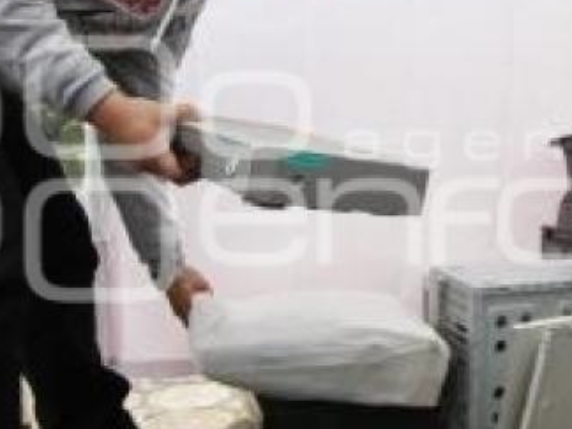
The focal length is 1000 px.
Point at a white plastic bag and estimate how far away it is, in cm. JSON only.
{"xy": [320, 346], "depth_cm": 152.2}
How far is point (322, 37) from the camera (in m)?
2.195
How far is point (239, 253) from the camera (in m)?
2.166
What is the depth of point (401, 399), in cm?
156.3
